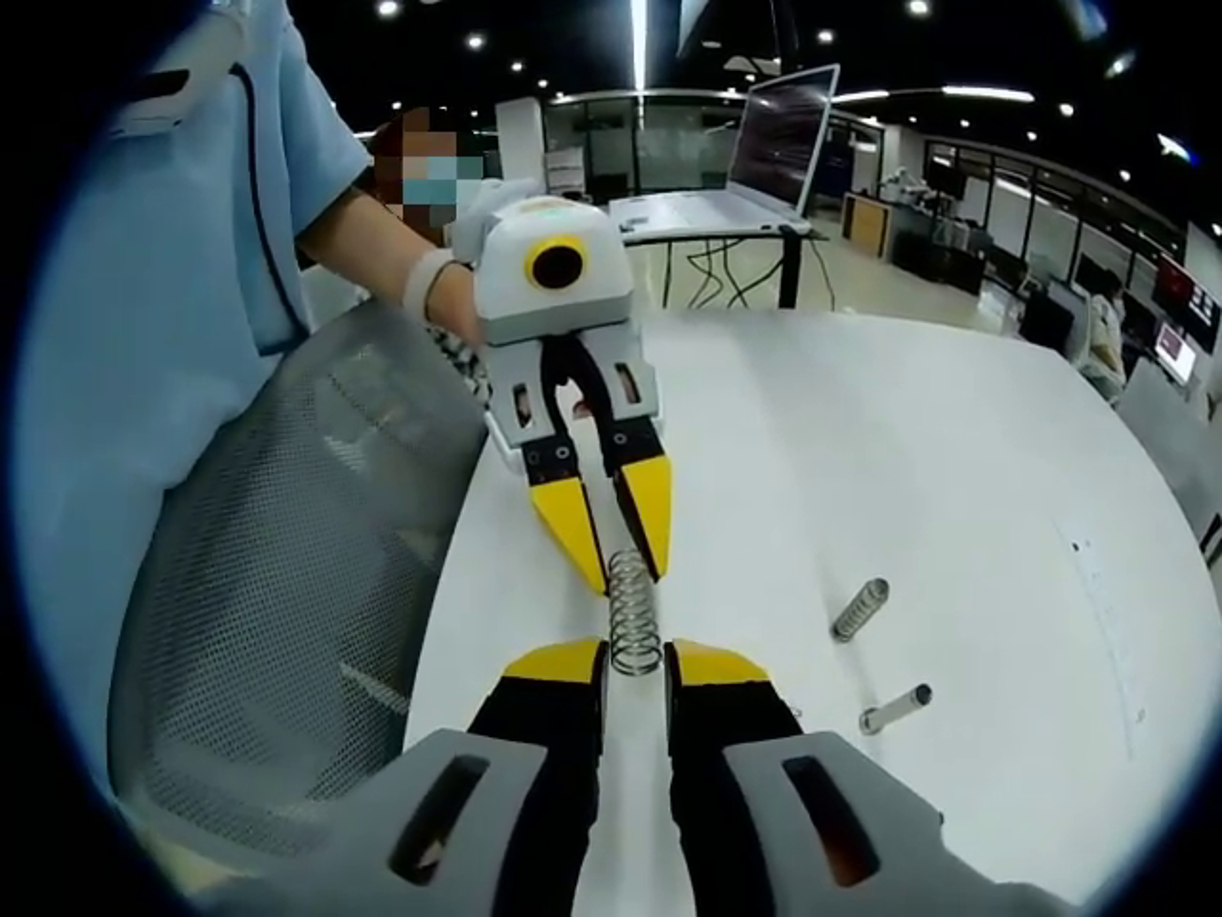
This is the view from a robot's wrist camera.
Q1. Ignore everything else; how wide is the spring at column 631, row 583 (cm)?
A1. To grasp the spring at column 631, row 583, the gripper must open about 1.6 cm.

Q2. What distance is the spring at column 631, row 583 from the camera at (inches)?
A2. The camera sees the spring at column 631, row 583 at a depth of 5.6 in.

